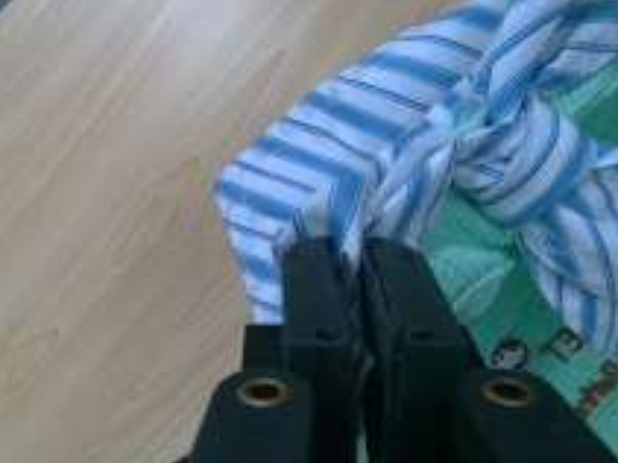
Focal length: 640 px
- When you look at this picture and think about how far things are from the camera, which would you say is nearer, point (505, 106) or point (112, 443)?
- point (505, 106)
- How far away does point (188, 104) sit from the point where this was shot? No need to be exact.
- approximately 0.31 m
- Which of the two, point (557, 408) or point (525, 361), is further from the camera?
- point (525, 361)
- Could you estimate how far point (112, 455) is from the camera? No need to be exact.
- approximately 0.24 m
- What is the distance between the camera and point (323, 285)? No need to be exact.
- approximately 0.09 m
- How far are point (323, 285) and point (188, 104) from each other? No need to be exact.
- approximately 0.24 m
